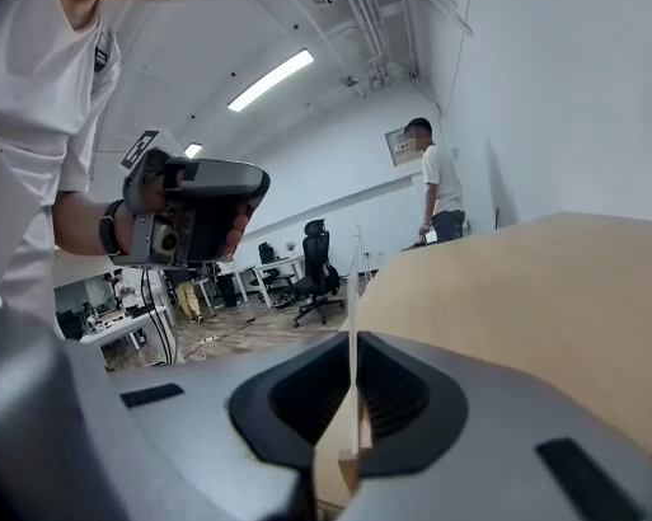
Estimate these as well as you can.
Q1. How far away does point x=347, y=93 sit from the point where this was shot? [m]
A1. 2.43m

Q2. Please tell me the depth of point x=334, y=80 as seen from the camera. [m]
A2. 2.29m

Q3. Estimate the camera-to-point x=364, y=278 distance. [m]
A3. 3.28m

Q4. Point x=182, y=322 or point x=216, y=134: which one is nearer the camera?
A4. point x=216, y=134

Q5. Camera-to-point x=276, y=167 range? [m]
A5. 3.56m

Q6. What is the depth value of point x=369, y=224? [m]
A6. 3.15m

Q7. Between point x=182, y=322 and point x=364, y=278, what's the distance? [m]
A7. 4.12m

